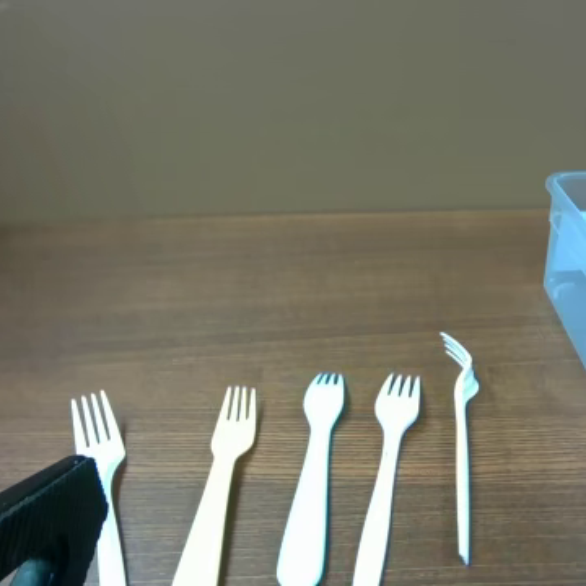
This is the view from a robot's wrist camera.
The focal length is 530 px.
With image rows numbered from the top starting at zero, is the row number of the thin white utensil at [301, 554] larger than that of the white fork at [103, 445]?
yes
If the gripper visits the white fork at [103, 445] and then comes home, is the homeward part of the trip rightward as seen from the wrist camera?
yes
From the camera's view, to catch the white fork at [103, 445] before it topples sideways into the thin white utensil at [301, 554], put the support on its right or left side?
right
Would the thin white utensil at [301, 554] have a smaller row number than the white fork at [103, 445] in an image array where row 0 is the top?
no
